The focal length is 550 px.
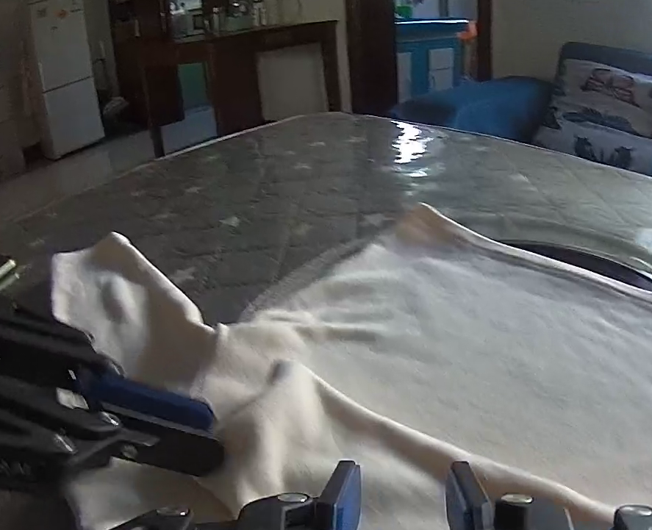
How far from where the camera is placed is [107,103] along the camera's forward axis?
458.0cm

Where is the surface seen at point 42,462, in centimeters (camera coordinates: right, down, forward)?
(-9.0, 5.7, 14.6)

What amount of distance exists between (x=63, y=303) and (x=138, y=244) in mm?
109

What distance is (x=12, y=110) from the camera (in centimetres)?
410.6

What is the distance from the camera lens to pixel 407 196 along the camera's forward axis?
496mm

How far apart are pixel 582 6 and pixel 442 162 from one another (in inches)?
67.05

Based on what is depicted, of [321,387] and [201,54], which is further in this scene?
[201,54]

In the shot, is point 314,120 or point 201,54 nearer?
point 314,120

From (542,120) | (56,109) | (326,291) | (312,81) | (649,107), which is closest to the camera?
(326,291)

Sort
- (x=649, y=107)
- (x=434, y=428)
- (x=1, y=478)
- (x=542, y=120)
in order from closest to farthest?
(x=1, y=478), (x=434, y=428), (x=649, y=107), (x=542, y=120)

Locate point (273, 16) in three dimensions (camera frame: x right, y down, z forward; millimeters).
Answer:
(-344, -1483, 3021)

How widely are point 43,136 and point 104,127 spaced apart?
0.60m

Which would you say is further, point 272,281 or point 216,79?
point 216,79

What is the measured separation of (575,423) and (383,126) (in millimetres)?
594

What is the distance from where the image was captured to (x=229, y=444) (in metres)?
0.21

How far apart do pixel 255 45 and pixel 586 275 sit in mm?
2759

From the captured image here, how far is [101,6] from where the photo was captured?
14.446 feet

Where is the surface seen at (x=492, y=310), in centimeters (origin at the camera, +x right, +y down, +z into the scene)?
(9.8, 2.6, 31.3)

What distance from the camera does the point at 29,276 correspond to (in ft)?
1.50

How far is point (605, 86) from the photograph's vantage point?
1.61m

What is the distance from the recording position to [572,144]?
1.56 meters

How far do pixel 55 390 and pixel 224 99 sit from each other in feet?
9.76

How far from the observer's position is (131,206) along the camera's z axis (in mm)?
579
